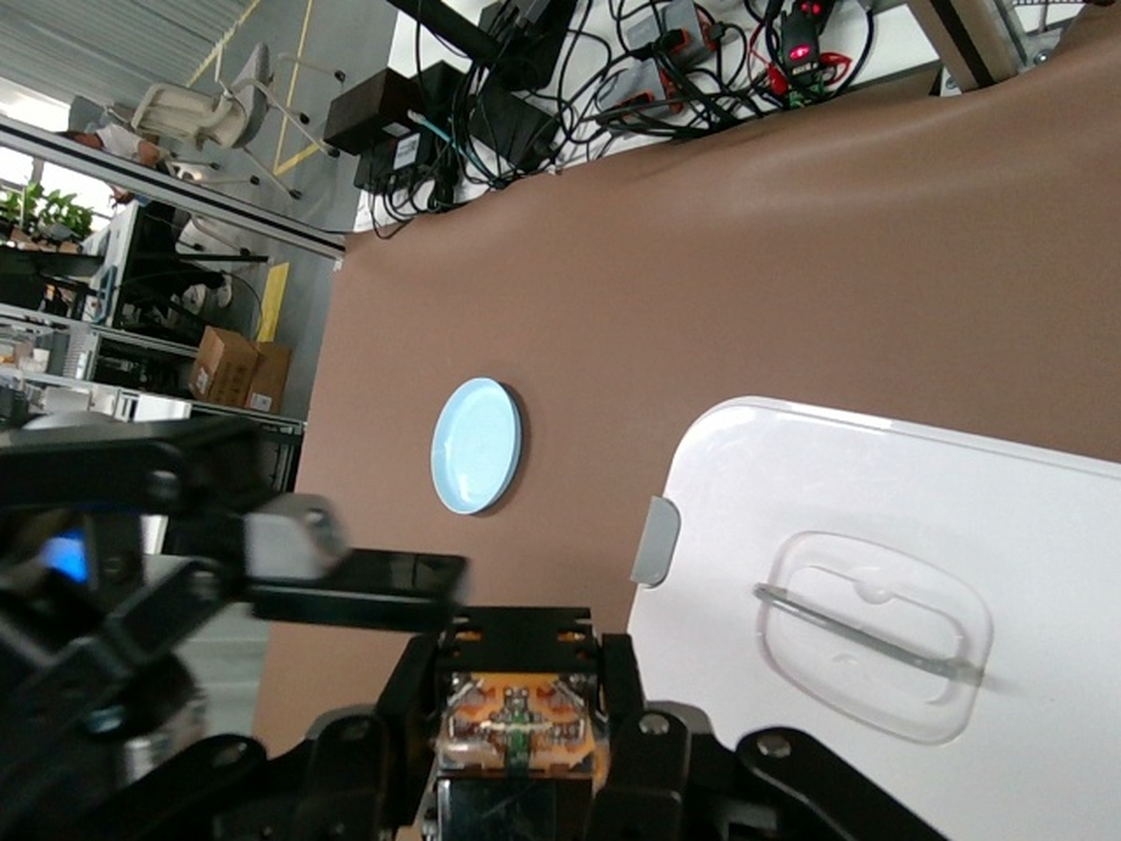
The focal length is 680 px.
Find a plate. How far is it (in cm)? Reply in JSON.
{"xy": [477, 442], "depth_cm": 91.2}
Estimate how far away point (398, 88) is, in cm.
111.9
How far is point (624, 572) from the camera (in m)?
0.708
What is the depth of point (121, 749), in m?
0.146
